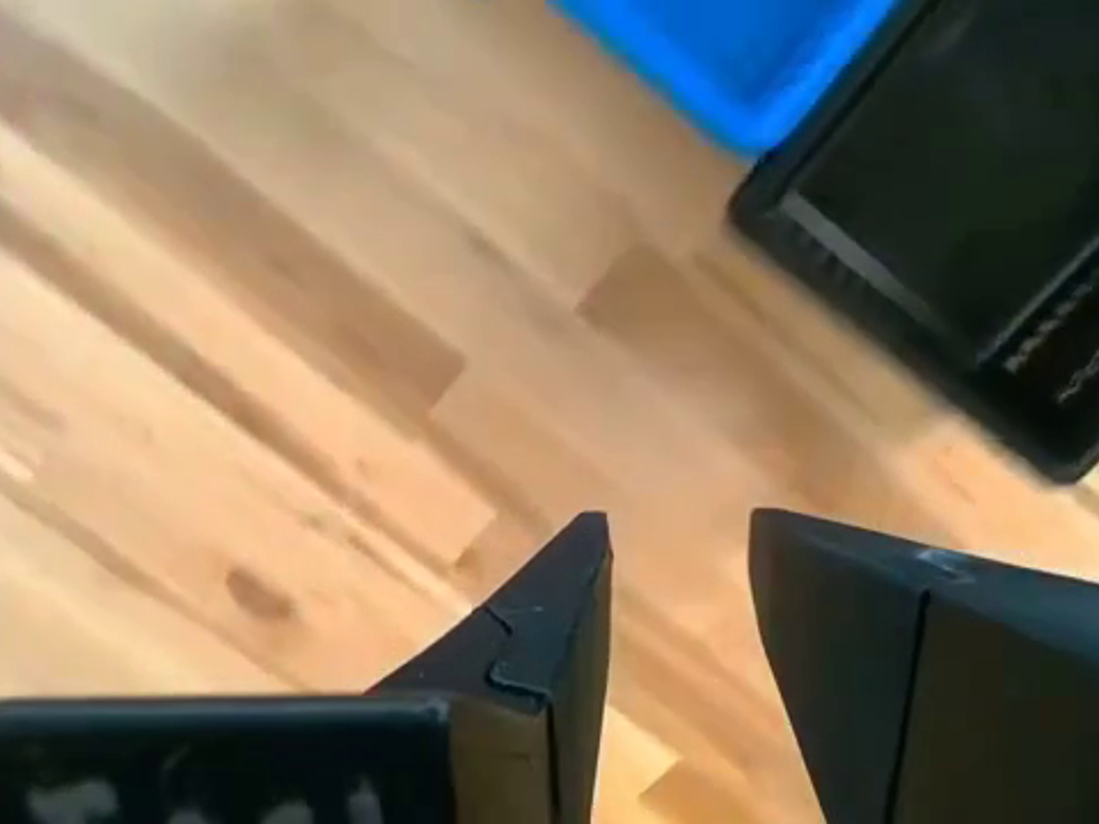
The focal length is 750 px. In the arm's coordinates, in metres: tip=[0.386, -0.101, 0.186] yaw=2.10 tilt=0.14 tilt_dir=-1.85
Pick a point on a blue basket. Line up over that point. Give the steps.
Blue basket: pixel (745, 58)
Spot straight below the gripper: (689, 337)
Error right in the picture ≈ 0.017 m
Error up in the picture ≈ 0.101 m
Picture right, in the arm's axes = (cos(yaw), sin(yaw)) = (cos(2.10), sin(2.10)) = (-0.505, 0.863)
Picture up, in the arm's axes = (-sin(yaw), cos(yaw)) = (-0.863, -0.505)
Move = error right · picture right + error up · picture up = 0.017 · (-0.505, 0.863) + 0.101 · (-0.863, -0.505) = (-0.096, -0.036) m
Target = tip + move = (0.386, -0.101) + (-0.096, -0.036) = (0.290, -0.137) m
Length of the move = √((-0.096)² + (-0.036)²) = 0.103 m
Lined up before moving (within 0.02 m)? 0.103 ≥ 0.02, so no
